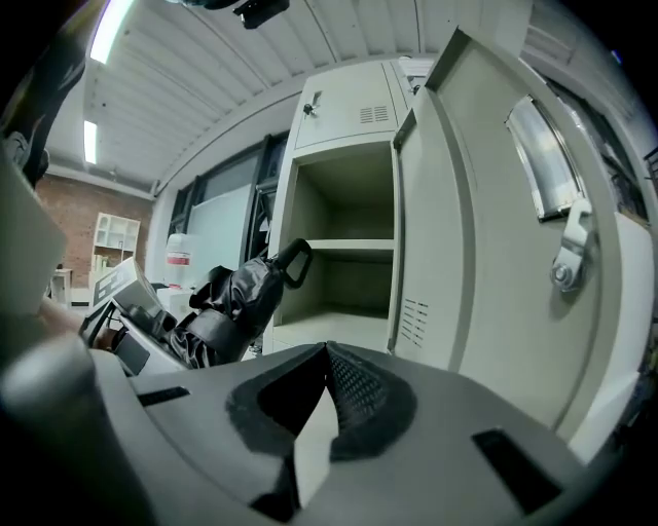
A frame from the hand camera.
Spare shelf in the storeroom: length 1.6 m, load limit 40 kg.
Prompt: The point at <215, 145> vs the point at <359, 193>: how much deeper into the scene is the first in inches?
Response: Around 38.6 inches

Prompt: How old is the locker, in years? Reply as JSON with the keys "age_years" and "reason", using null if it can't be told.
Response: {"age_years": null, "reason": "The photo does not show how old the locker is."}

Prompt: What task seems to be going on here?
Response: Probably using or loading an open locker

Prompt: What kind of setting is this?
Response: An indoor room with lockers

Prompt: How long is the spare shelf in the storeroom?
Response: The spare shelf is 1.6 m long.

